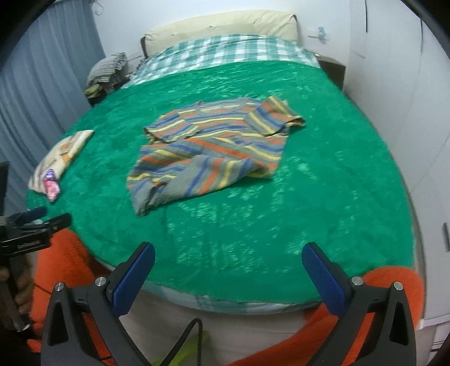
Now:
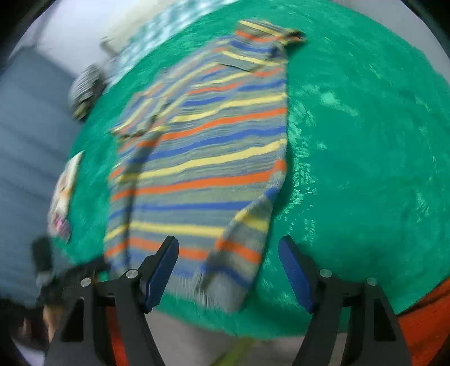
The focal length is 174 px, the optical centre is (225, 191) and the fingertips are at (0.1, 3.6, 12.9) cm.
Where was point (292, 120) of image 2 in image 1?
[279, 172]
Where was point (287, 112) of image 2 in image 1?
[277, 168]
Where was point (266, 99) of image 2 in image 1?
[268, 157]
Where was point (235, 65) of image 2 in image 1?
[255, 127]
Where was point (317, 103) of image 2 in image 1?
[295, 167]
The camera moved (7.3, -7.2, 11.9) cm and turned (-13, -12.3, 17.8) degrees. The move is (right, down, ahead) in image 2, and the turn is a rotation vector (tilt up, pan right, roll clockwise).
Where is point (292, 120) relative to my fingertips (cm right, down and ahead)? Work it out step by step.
Match in image 1: (279, 172)
Lens distortion: too large to triangulate
Estimated depth ≈ 16.8 cm
Right of the camera ≈ 7.3 cm
Down from the camera ≈ -7.8 cm
From the fingertips = (right, down, depth) - fingertips = (7.3, -7.8, 16.8) - (0.1, 3.6, 12.9) = (7.2, -11.4, 3.9) cm
Would closing now pinch that exact spot? no
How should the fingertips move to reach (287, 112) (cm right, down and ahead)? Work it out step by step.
Match in image 1: (277, 168)
Lens distortion: too large to triangulate
Estimated depth ≈ 17.3 cm
Right of the camera ≈ 7.0 cm
Down from the camera ≈ -8.9 cm
From the fingertips = (right, down, depth) - fingertips = (7.0, -8.9, 17.3) - (0.1, 3.6, 12.9) = (6.9, -12.5, 4.4) cm
Would closing now pinch that exact spot? no
